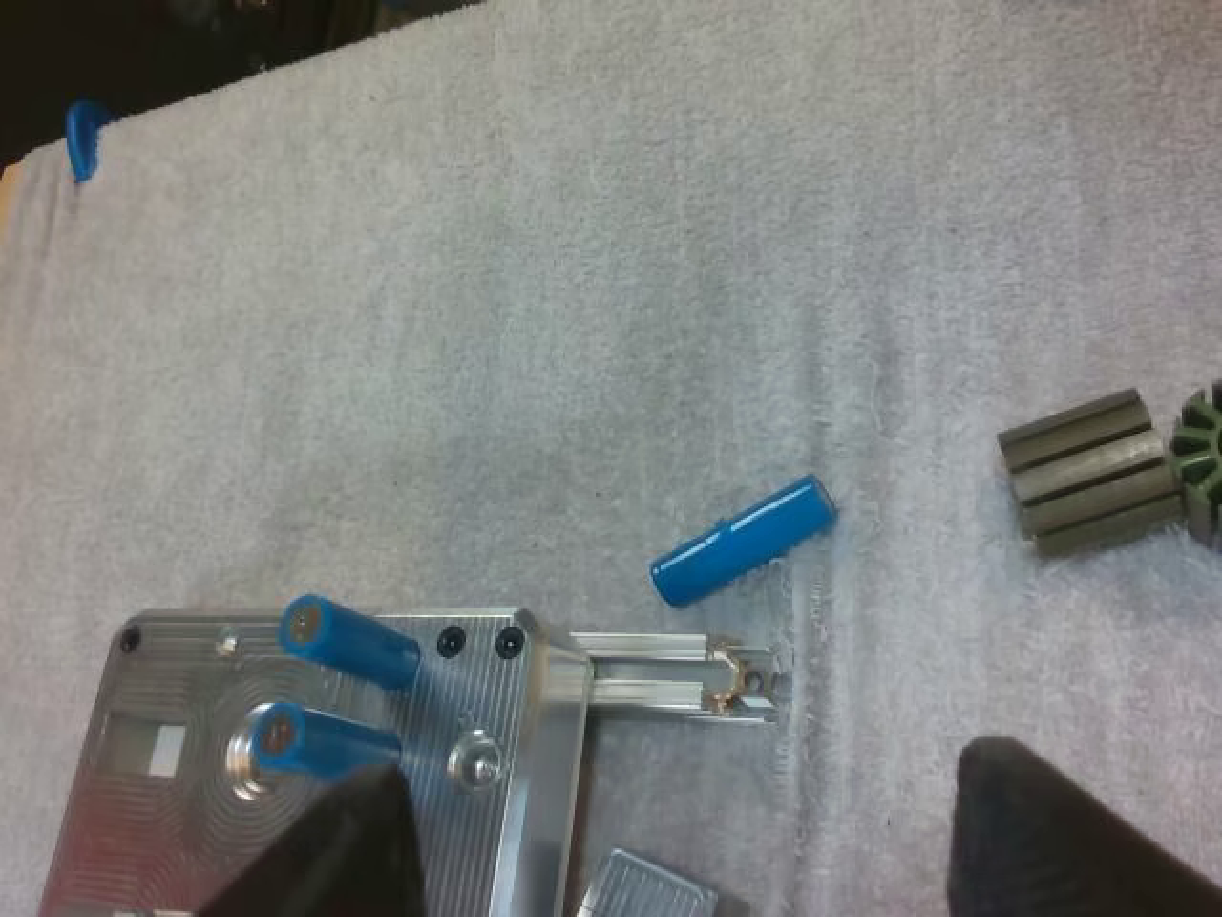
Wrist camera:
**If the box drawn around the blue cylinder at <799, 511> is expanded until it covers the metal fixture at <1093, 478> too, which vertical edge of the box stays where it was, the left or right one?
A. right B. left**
B

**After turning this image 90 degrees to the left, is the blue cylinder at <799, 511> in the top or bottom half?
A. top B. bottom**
A

